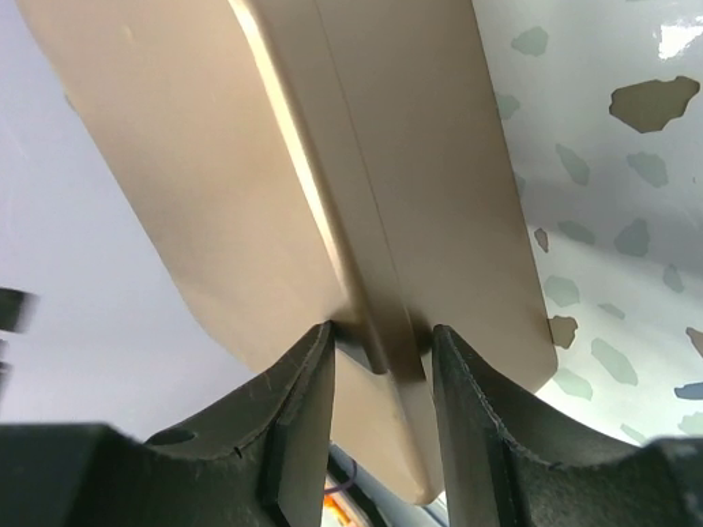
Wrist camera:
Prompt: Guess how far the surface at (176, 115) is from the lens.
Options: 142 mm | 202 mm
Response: 142 mm

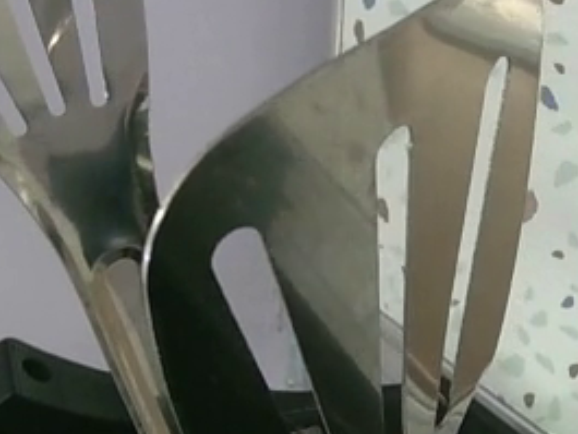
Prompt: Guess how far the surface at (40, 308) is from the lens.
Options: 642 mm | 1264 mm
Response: 642 mm

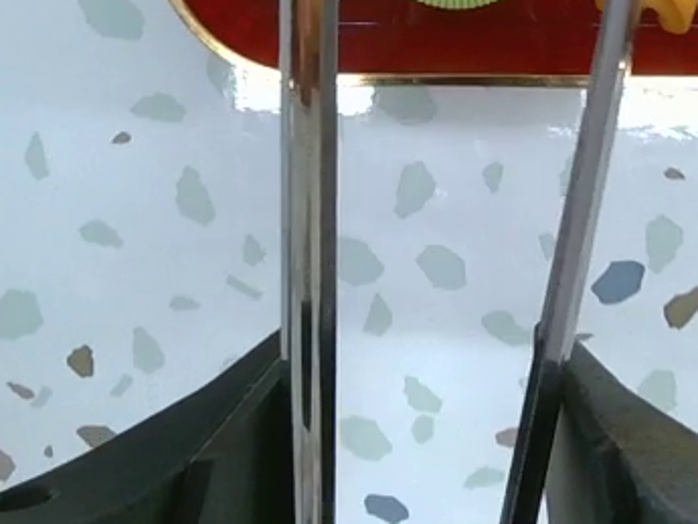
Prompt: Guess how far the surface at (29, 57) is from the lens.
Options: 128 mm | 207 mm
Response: 207 mm

